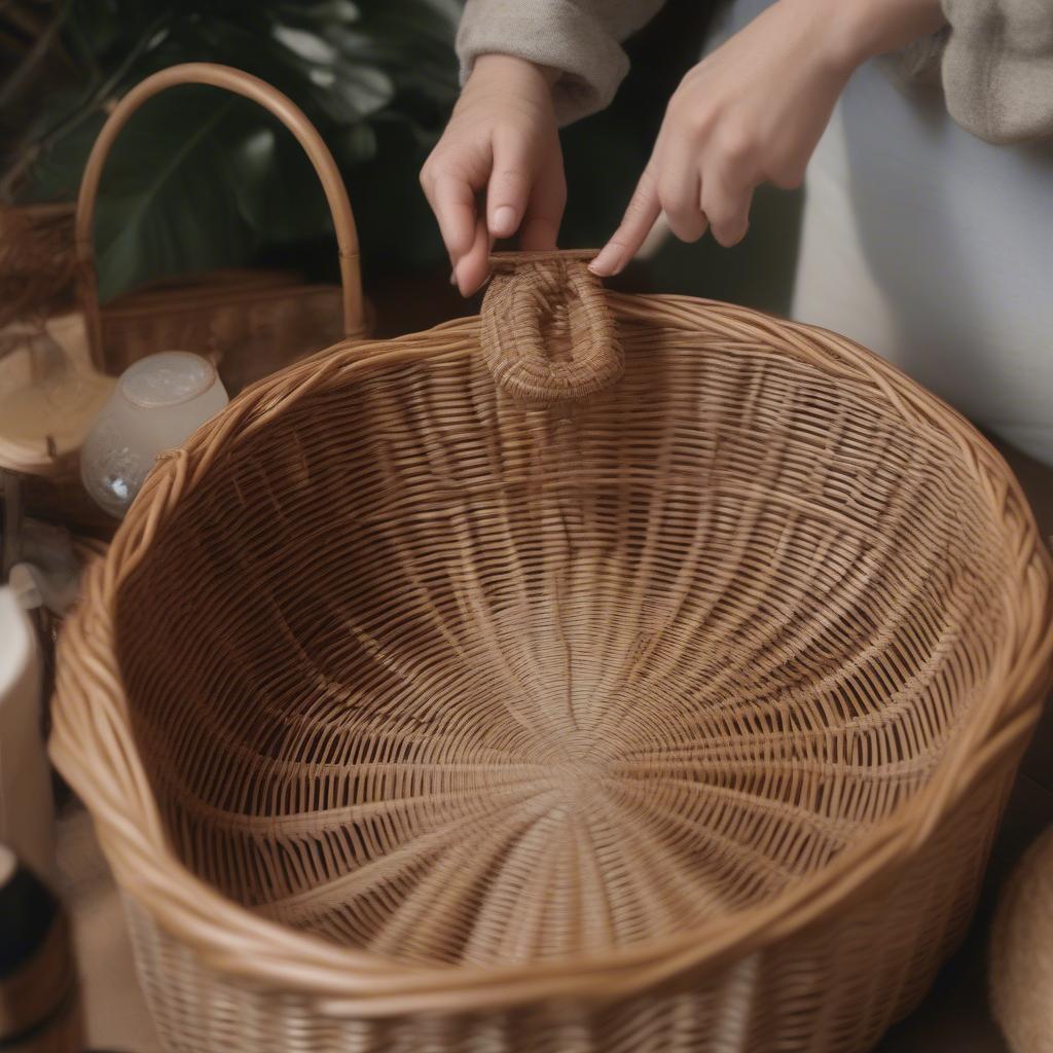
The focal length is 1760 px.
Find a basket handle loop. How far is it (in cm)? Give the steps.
Pixel: (269, 104)
Edge pixels: (80, 188), (341, 180)
Size in the image = √((341 - 80)² + (188 - 180)²) = 261 px
Physical size ≈ 18.5 cm
Depth = focal length × physical size / size in the image = 1760 × 18.5 / 261 = 124.8 cm
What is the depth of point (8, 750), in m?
0.959
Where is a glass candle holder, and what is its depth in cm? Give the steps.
Pixel: (145, 423)
Edge pixels: (88, 492), (201, 357)
Size in the image = √((201 - 88)² + (492 - 357)²) = 176 px
Physical size ≈ 12.5 cm
Depth = focal length × physical size / size in the image = 1760 × 12.5 / 176 = 125.0 cm
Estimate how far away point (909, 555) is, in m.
1.173
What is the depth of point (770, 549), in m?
1.245
